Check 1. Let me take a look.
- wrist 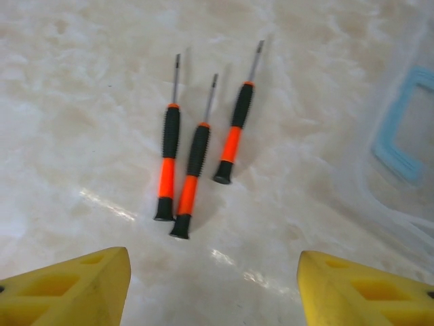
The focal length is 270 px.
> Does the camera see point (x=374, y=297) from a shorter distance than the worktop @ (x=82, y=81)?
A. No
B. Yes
B. Yes
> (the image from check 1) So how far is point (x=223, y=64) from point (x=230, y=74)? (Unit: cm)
1.2 cm
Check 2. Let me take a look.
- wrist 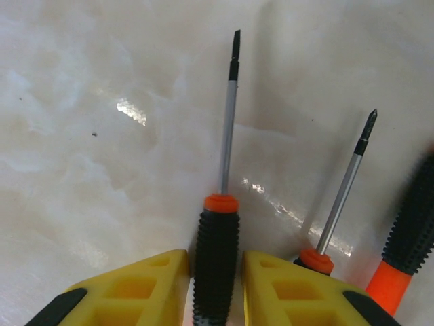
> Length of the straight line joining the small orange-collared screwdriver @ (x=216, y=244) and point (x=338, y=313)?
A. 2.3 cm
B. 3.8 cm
B. 3.8 cm
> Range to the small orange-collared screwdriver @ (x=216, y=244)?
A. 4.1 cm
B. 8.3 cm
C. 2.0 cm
B. 8.3 cm
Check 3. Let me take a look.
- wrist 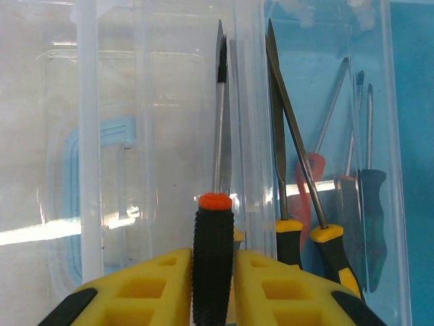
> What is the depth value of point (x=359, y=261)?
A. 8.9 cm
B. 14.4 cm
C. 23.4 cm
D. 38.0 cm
C. 23.4 cm
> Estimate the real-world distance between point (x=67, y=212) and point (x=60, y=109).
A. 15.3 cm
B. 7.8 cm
B. 7.8 cm
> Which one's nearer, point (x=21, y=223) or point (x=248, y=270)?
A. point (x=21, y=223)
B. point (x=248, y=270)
B. point (x=248, y=270)
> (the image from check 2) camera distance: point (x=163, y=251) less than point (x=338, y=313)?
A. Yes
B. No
B. No
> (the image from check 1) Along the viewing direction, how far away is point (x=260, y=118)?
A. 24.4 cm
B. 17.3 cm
A. 24.4 cm
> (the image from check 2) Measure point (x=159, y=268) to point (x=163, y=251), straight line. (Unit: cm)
1.8 cm
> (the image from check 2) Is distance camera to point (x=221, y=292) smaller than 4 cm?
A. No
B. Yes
A. No
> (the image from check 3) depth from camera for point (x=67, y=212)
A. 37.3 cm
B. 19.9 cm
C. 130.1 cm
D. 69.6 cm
B. 19.9 cm
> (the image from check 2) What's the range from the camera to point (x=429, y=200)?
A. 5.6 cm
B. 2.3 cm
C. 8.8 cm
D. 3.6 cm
C. 8.8 cm
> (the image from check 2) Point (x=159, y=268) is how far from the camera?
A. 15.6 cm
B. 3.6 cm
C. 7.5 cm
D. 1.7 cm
C. 7.5 cm
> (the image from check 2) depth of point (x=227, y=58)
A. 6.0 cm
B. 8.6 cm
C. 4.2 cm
B. 8.6 cm
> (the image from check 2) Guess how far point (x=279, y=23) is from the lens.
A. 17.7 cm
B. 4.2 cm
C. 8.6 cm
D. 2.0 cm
C. 8.6 cm
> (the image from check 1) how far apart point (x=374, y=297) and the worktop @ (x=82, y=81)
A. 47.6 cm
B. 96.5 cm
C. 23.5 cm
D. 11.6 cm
C. 23.5 cm
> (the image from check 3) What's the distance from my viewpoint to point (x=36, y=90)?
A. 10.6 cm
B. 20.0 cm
B. 20.0 cm
